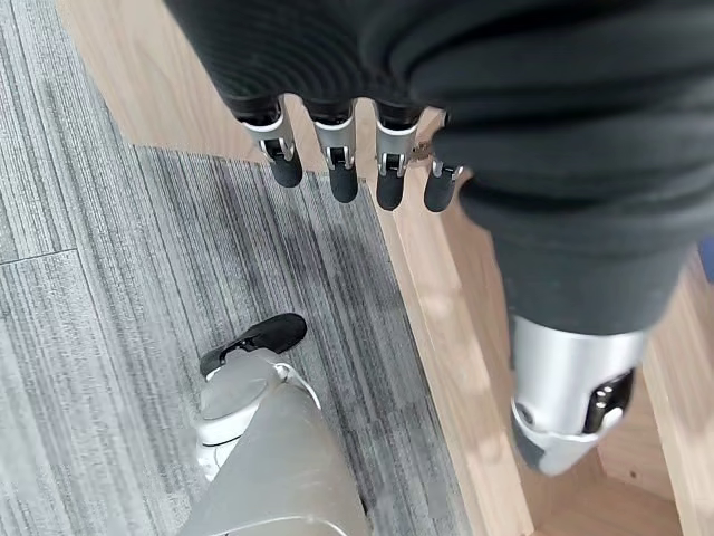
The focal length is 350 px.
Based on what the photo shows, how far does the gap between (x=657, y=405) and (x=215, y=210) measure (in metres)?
0.673

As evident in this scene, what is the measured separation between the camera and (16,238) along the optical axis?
0.515 metres

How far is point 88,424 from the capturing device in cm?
52.3

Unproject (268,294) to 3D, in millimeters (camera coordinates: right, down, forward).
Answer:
(-177, 13, 640)

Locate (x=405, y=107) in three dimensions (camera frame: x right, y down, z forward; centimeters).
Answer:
(1.3, -5.7, 11.0)

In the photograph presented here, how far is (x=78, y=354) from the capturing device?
1.733ft

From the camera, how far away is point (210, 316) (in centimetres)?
60.0

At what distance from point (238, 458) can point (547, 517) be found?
0.809m

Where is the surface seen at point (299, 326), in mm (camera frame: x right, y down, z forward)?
(-120, 72, 641)

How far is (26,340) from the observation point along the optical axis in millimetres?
507

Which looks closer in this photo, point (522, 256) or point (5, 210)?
point (522, 256)

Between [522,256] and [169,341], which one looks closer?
[522,256]

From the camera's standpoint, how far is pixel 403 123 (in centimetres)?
12.7

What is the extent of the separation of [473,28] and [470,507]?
0.863 m

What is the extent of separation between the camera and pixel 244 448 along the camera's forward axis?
22.7cm

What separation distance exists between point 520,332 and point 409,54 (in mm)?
58

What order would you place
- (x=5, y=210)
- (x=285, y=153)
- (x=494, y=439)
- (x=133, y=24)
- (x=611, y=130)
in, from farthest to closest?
(x=494, y=439) > (x=5, y=210) > (x=133, y=24) > (x=285, y=153) > (x=611, y=130)

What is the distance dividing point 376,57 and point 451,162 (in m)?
0.023

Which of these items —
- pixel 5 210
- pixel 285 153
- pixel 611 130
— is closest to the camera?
pixel 611 130

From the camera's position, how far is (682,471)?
353 millimetres

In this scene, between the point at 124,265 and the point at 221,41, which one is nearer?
the point at 221,41

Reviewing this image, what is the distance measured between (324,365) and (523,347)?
2.014 feet

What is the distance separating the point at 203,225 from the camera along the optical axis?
61.0 cm
